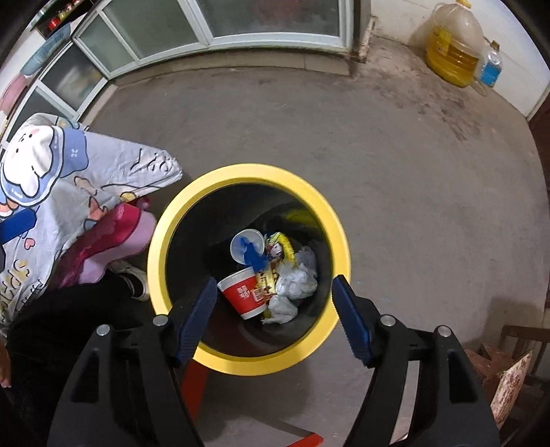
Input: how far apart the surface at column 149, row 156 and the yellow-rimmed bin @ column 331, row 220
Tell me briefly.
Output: Straight-line distance, the surface at column 149, row 156 to the yellow-rimmed bin @ column 331, row 220: 381 mm.
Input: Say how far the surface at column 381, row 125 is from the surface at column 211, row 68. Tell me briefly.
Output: Straight-line distance, the surface at column 381, row 125 to the surface at column 211, row 68: 831 mm.
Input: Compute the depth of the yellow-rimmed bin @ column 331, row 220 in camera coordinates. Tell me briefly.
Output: From the viewpoint of this photo, the yellow-rimmed bin @ column 331, row 220 is 233 mm away.
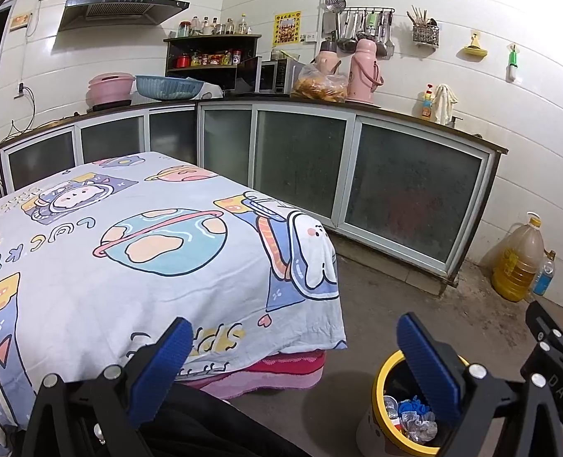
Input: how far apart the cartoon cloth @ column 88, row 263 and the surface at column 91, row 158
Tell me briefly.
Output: Straight-line distance, the cartoon cloth @ column 88, row 263 to the surface at column 91, row 158: 1370 mm.
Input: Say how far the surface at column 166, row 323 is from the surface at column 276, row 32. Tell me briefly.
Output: Straight-line distance, the surface at column 166, row 323 to the surface at column 276, row 32: 2197 mm.
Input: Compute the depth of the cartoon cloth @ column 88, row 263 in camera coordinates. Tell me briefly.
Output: From the viewpoint of this photo, the cartoon cloth @ column 88, row 263 is 228 mm away.
